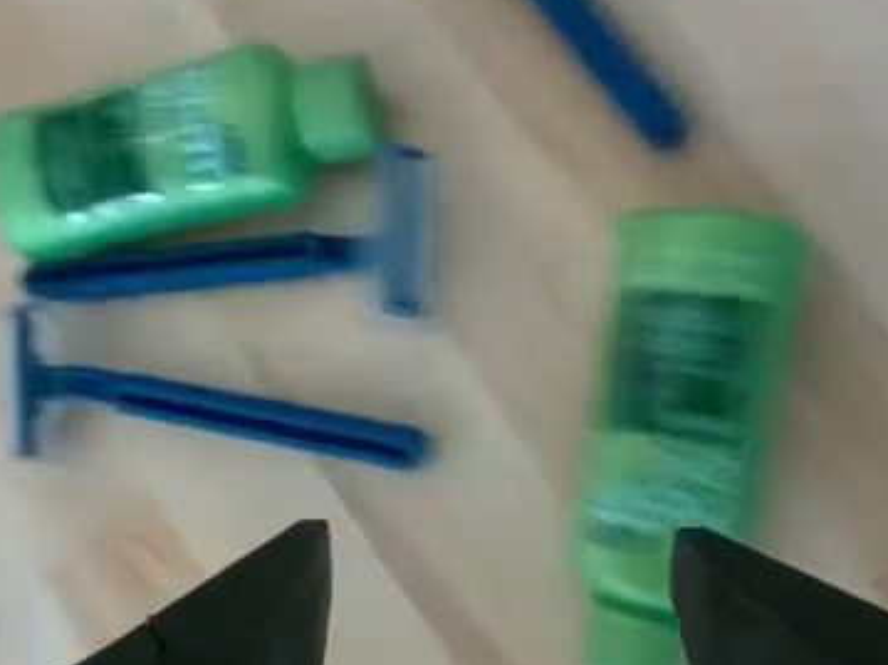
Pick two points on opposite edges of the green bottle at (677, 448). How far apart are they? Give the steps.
Real size ≈ 4.0 cm
Edges: (590, 435), (764, 462)
Size in the image = sqrt((764 - 590)^2 + (462 - 435)^2) = 176 px
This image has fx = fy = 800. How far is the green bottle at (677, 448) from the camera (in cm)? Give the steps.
Distance = focal length * real size / size in the image = 800 * 4.0 / 176 = 18.2 cm
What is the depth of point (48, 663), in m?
0.244
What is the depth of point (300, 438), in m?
0.220
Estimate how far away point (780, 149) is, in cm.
20.2
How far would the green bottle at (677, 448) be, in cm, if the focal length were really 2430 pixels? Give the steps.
Distance = focal length * real size / size in the image = 2430 * 4.0 / 176 = 55.2 cm
